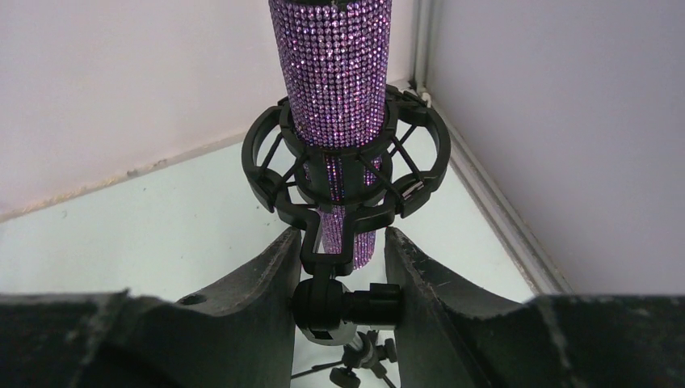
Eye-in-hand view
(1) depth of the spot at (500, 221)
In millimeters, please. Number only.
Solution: 463
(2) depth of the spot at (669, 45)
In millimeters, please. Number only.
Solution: 245
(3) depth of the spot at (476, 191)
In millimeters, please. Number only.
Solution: 489
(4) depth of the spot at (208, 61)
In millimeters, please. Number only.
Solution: 476
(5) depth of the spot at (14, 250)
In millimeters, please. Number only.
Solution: 505
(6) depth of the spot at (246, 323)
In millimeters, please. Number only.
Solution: 60
